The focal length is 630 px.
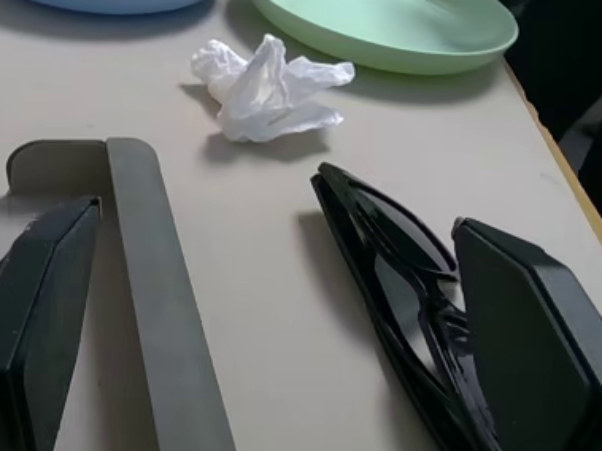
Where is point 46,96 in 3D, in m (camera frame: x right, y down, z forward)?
(-0.125, -0.064, 0.292)

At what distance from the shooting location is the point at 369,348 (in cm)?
22.8

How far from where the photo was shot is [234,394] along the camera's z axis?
19.8 cm

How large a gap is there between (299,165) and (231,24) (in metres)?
0.15

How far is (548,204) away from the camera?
327mm

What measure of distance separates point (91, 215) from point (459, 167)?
250 mm

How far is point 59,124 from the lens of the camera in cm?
27.8

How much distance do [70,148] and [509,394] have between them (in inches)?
7.11

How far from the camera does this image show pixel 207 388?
0.17 metres

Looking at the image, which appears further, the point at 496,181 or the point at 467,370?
the point at 496,181

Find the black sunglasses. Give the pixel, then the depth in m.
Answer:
(397,277), 0.229 m

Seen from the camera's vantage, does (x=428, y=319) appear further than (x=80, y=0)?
No

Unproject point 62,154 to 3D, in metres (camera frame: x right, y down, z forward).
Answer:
(-0.091, -0.027, 0.229)

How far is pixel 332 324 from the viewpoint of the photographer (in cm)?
23.1

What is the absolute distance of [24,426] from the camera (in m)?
0.08

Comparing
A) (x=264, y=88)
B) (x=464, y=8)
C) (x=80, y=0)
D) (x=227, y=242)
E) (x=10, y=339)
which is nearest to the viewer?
(x=10, y=339)

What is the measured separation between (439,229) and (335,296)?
0.07 m

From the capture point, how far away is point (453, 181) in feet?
1.06

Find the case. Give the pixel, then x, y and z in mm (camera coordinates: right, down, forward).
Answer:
[167,321], at (-39, 28, 179)
